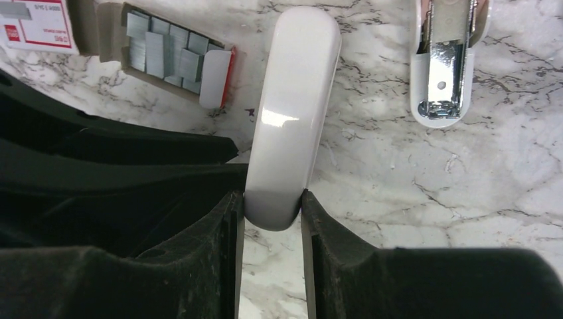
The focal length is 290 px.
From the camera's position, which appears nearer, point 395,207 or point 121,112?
point 395,207

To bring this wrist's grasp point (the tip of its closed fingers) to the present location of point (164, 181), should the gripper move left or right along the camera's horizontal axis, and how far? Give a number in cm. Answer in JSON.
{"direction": "left", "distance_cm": 4.7}

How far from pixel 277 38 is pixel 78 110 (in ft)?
0.34

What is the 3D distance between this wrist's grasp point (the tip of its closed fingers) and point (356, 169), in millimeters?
61

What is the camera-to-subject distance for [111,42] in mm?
175

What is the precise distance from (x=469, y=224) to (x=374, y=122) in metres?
0.09

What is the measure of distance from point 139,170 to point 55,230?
0.04 metres

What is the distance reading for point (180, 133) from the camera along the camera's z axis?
0.529ft

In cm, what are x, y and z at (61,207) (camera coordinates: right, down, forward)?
(-8.5, 1.8, 10.9)

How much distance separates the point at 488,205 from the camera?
16.5 cm

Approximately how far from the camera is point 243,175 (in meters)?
0.15

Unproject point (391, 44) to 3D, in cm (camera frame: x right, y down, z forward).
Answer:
(5.5, -5.9, 14.5)

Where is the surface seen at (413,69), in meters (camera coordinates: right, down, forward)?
(0.064, -0.045, 0.139)

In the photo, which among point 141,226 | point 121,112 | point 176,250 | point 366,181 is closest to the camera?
point 176,250

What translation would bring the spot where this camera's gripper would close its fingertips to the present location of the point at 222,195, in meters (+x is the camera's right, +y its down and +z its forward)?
(-0.027, -0.001, 0.003)

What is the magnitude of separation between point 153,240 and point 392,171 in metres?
0.14

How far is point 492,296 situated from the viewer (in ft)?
0.10

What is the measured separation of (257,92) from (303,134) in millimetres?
62

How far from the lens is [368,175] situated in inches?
7.03

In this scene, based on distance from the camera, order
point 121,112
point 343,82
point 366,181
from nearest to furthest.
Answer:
point 343,82, point 366,181, point 121,112

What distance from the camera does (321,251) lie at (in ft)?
0.26

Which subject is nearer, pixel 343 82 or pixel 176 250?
pixel 176 250

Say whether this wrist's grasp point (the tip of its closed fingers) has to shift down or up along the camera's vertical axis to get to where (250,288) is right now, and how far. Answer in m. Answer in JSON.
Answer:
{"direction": "down", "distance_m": 0.094}

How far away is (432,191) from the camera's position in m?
0.17

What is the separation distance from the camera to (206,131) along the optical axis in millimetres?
199

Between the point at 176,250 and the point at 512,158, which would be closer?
the point at 176,250

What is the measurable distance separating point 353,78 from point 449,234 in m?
0.12
